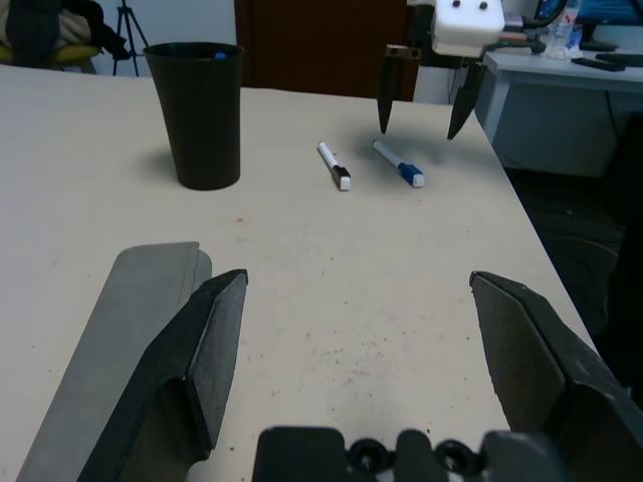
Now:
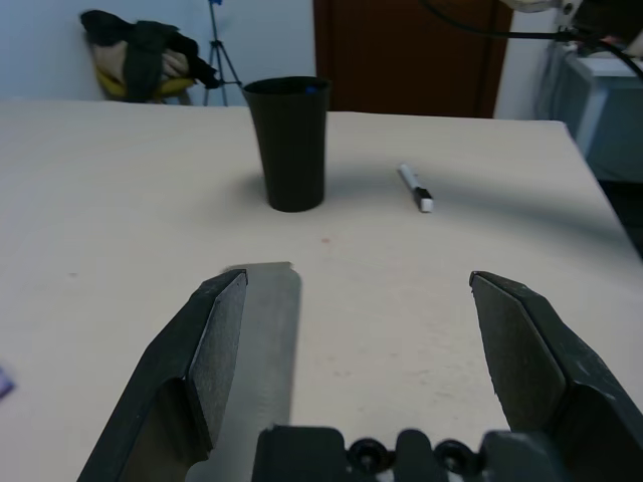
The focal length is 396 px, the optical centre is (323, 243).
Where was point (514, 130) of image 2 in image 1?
[429, 113]
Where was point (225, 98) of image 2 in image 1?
[137, 72]
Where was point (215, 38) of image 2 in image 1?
[123, 4]
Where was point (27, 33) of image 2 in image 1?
out of view
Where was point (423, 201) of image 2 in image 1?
[342, 179]
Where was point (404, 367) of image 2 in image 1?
[318, 346]
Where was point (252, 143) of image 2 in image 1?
[162, 117]
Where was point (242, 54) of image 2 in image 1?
[155, 25]
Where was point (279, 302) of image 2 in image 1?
[184, 285]
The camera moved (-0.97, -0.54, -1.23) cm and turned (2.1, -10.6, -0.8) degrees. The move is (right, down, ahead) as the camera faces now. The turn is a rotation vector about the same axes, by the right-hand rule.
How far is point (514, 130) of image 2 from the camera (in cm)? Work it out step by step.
In image 1: (429, 113)
Lens distortion: small
Without the rotation = (429, 113) rotated by (-2.1, 10.6, 0.8) degrees = (513, 122)
Disparity in y = 122 − 130 = -8 px, too small to triangulate
Estimated depth ≈ 56.9 cm
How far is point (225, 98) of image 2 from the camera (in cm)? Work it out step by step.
In image 1: (137, 72)
Lens distortion: small
Without the rotation = (137, 72) rotated by (-2.1, 10.6, 0.8) degrees = (224, 97)
Disparity in x = 224 − 225 = -1 px, too small to triangulate
Estimated depth ≈ 225.2 cm
